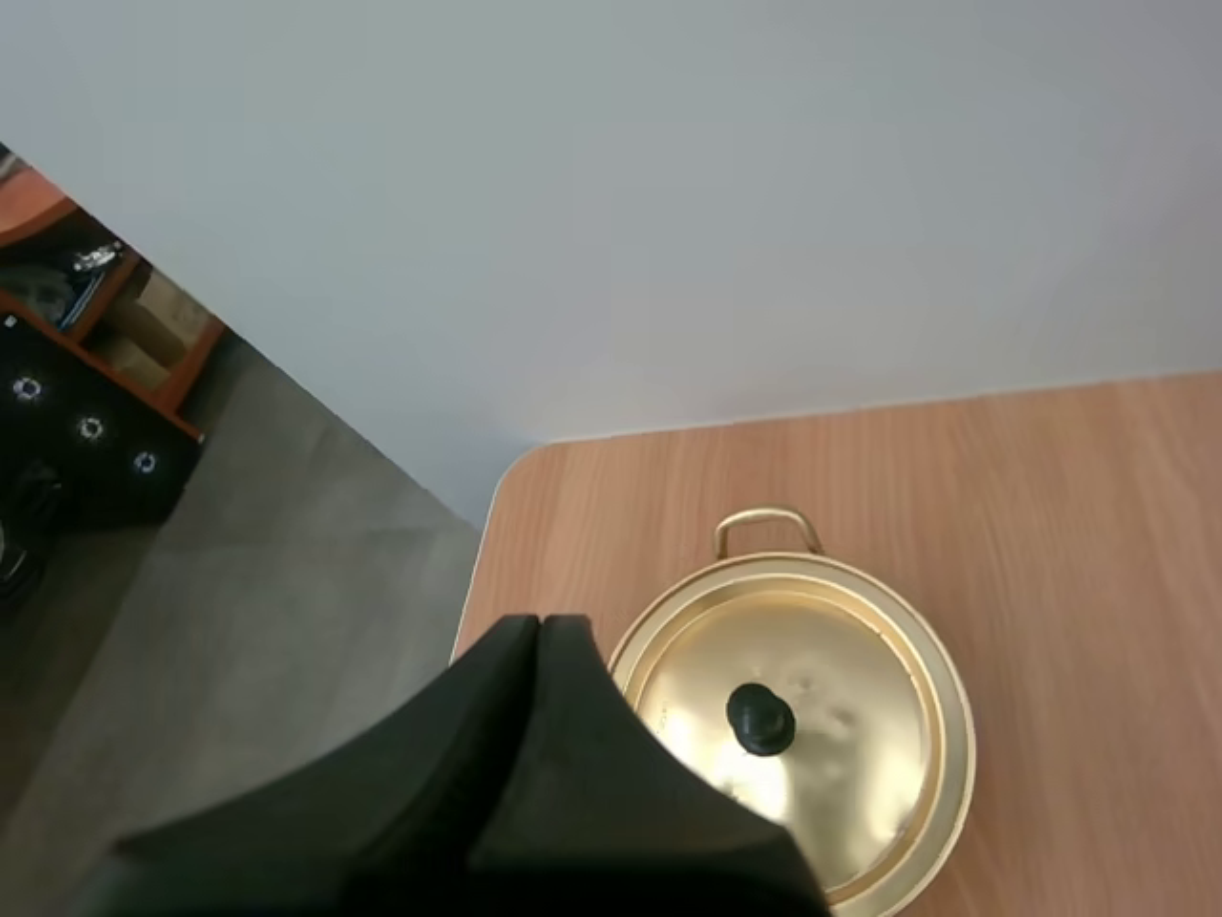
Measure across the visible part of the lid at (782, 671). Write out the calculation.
True span ≈ 16.4 cm
Endpoints: (687, 578), (956, 841)
Span in the image = √((956 − 687)² + (841 − 578)²) = 376 px
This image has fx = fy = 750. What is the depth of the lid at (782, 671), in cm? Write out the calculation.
Distance = focal length × true span ÷ span in the image = 750 × 16.4 ÷ 376 = 32.7 cm
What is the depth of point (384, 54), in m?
0.32
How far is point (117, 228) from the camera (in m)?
0.42
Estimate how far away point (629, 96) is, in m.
0.32
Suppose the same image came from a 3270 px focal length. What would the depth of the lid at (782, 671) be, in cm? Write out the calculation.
Distance = focal length × true span ÷ span in the image = 3270 × 16.4 ÷ 376 = 142.6 cm
